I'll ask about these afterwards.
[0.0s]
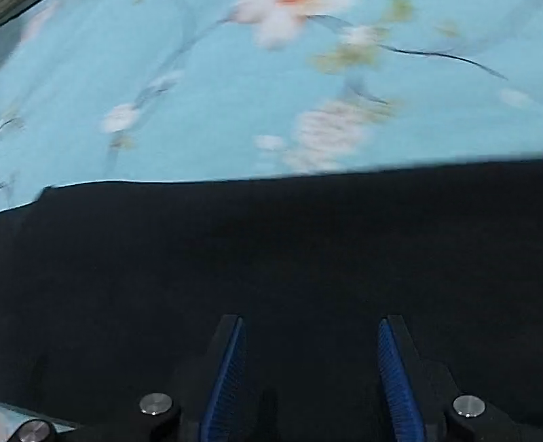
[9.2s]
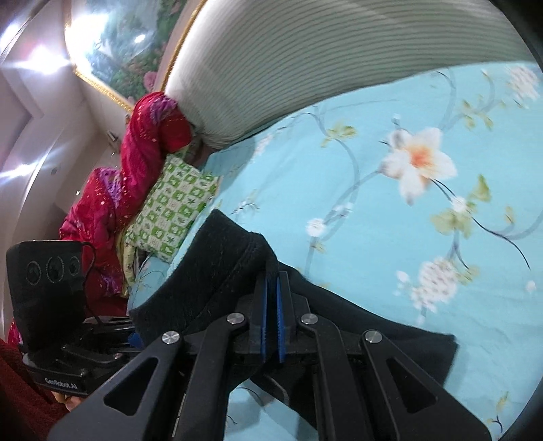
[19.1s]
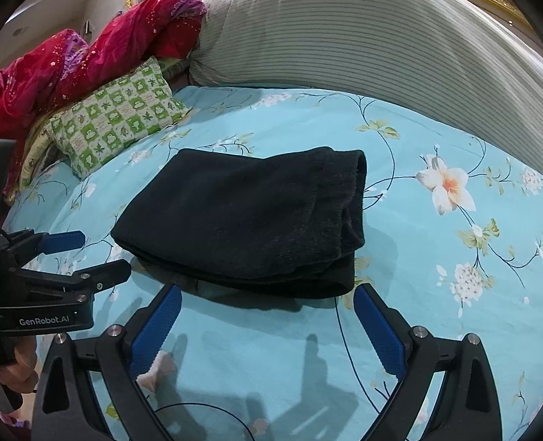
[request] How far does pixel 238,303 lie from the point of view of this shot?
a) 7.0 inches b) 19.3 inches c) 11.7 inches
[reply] a)
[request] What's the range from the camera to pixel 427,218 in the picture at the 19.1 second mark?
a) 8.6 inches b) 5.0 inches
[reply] a)
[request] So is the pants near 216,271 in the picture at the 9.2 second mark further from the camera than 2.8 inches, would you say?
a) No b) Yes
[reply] b)
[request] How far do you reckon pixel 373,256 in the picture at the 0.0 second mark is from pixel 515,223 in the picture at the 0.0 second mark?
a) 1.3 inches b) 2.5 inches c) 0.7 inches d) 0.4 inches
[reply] b)
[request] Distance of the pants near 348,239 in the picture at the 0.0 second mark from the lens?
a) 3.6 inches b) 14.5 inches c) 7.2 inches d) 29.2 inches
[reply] c)
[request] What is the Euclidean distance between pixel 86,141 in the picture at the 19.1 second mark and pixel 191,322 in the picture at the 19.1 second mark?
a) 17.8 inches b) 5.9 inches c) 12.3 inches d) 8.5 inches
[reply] a)
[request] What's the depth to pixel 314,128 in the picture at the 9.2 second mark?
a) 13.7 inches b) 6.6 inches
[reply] a)
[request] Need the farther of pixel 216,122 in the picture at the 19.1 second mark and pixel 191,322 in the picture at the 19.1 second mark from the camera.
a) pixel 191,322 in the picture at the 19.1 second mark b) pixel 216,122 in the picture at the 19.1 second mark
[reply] b)
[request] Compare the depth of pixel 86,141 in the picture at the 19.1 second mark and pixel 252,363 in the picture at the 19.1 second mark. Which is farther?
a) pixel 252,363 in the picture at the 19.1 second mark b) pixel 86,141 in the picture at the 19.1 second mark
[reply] b)
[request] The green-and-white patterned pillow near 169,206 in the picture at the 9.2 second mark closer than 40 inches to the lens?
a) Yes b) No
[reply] a)
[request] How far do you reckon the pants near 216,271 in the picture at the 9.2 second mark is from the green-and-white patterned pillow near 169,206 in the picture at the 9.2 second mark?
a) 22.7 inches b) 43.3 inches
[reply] a)
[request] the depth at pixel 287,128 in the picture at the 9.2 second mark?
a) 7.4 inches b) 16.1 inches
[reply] b)
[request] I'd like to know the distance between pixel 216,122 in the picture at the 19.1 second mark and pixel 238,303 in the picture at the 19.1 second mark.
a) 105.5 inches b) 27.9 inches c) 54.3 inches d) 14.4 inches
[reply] d)
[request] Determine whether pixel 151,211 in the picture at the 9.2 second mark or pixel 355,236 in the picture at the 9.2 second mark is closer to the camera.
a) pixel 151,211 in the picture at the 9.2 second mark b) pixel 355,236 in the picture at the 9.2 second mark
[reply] b)
